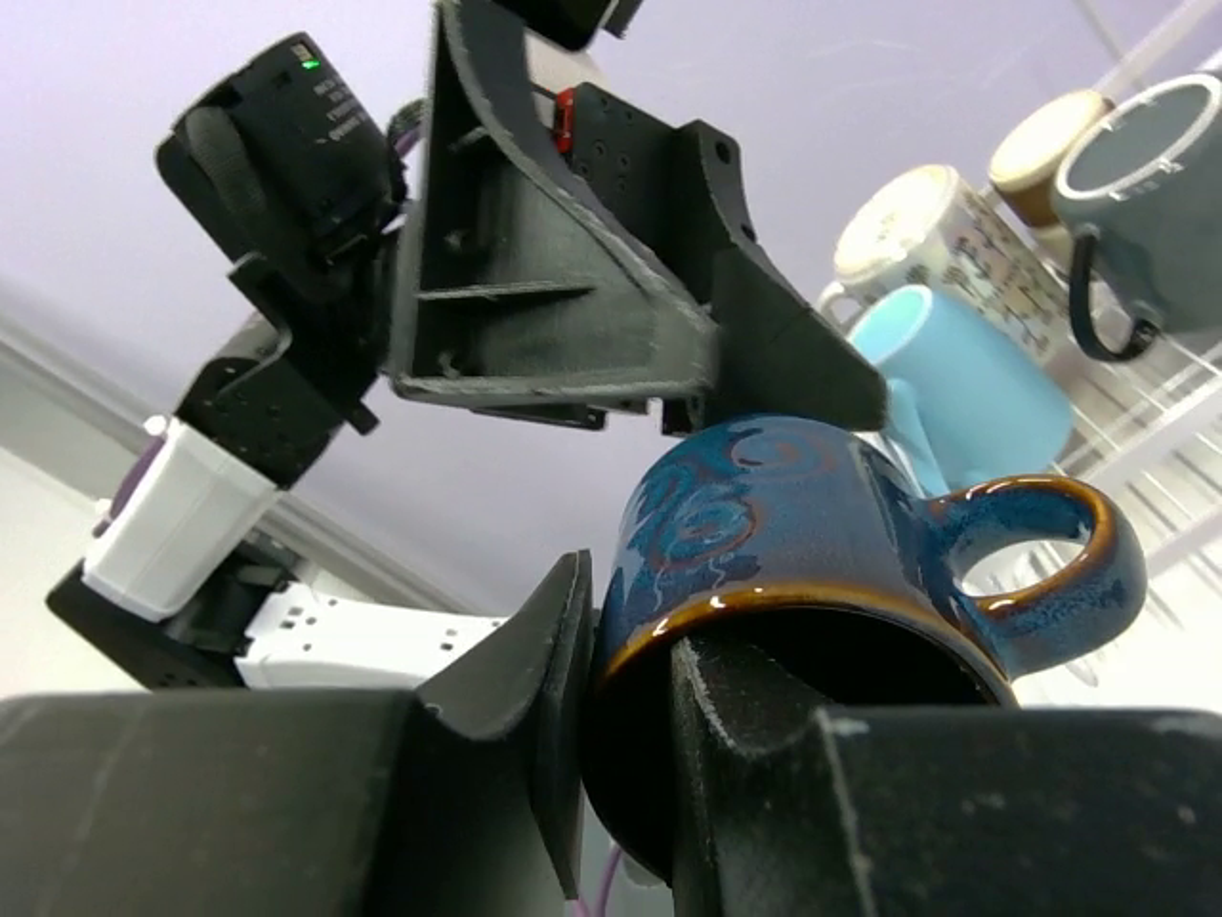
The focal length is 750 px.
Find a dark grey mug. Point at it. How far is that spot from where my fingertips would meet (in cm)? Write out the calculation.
Where the fingertips would meet: pixel (619, 560), depth ≈ 14.9 cm
Dark grey mug: pixel (1138, 182), depth ≈ 32.3 cm
Ahead = object depth - fingertip depth = 32.3 - 14.9 = 17.4 cm
Right of the fingertips ≈ 22.5 cm
Down from the fingertips ≈ -14.3 cm
Total distance = √(ahead² + right² + down²) = √(17.4² + 22.5² + (-14.3)²) = 31.8 cm
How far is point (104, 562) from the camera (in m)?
0.41
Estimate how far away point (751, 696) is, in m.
0.08
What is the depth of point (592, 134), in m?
0.20
